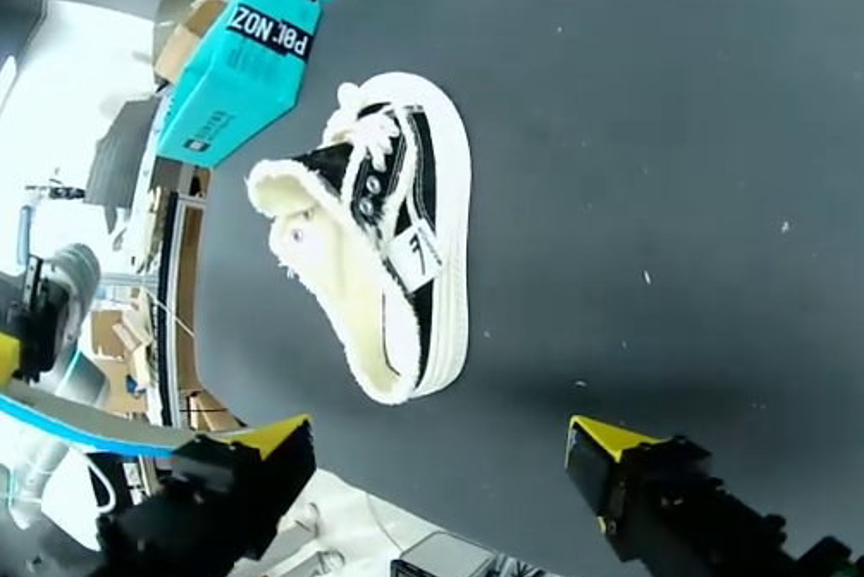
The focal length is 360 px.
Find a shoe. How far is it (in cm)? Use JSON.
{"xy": [369, 209], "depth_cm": 20.2}
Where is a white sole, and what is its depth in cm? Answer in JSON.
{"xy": [403, 88], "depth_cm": 25.3}
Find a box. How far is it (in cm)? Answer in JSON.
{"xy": [243, 76], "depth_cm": 37.6}
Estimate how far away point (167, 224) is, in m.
1.068
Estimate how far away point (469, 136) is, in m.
0.268
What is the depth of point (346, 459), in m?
0.321
